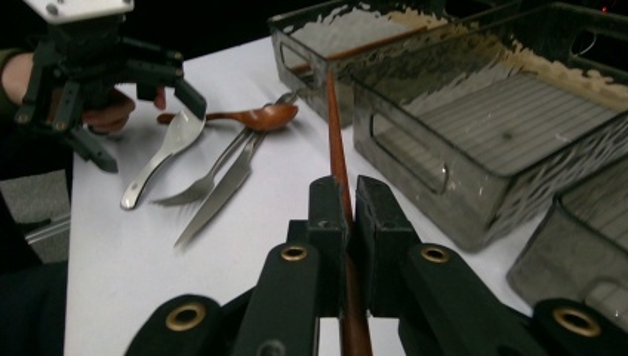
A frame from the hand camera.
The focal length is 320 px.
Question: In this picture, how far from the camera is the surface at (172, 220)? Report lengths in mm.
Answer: About 276 mm

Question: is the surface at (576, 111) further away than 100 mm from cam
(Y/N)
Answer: Y

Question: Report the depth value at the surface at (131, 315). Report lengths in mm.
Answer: About 218 mm

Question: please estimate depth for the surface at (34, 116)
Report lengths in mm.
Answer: About 246 mm

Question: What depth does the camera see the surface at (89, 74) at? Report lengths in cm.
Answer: About 26.5 cm

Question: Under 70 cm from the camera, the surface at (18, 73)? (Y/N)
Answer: Y

